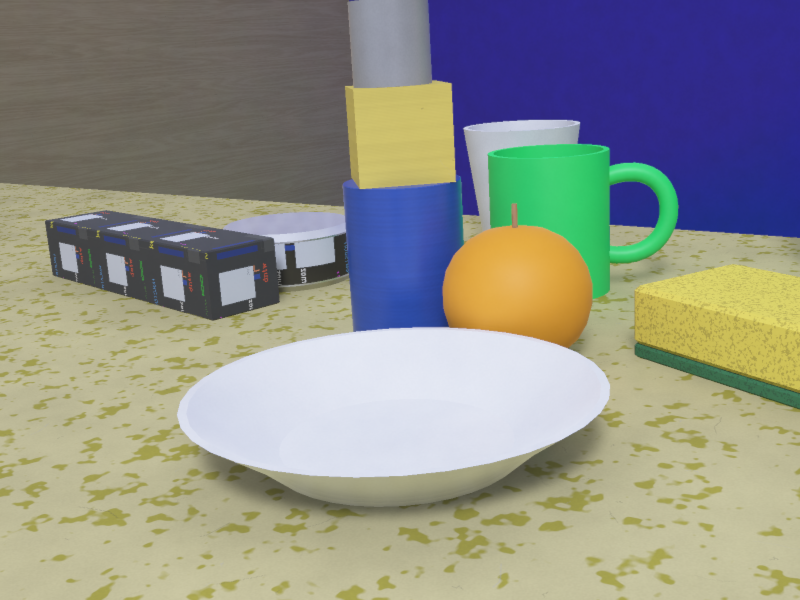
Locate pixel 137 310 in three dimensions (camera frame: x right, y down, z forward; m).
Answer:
(-0.150, 0.006, 0.576)

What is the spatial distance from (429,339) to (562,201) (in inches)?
5.74

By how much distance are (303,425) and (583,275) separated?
0.444 feet

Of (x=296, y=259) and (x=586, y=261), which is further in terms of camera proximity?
(x=296, y=259)

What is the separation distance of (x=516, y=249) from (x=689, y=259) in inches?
9.56

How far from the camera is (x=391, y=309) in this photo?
1.504 ft

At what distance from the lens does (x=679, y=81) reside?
11.248ft

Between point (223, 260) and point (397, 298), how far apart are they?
12.9cm

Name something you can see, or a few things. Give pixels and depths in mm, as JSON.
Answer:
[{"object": "cylinder", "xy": [401, 252], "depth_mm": 451}, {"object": "plate", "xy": [394, 411], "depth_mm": 384}]

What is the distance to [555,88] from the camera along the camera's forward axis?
3770 mm

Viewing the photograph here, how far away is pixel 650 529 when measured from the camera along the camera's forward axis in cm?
29.1

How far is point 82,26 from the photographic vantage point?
11.451 feet

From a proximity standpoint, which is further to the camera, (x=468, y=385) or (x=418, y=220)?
(x=418, y=220)

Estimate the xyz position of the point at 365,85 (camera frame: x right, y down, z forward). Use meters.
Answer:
(-0.015, -0.095, 0.446)

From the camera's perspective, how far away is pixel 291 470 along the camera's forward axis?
288 mm

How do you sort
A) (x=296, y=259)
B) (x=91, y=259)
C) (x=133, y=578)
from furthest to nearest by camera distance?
(x=91, y=259)
(x=296, y=259)
(x=133, y=578)

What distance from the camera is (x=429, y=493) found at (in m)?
0.306

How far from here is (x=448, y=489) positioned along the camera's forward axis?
1.007ft
